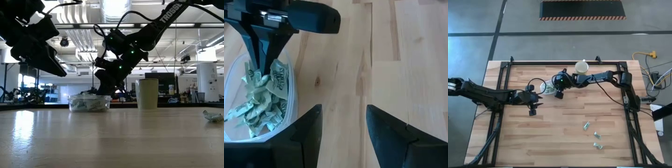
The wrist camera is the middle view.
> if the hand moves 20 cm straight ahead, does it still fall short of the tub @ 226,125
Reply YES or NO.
NO
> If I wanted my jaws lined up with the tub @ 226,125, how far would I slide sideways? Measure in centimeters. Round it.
left 17
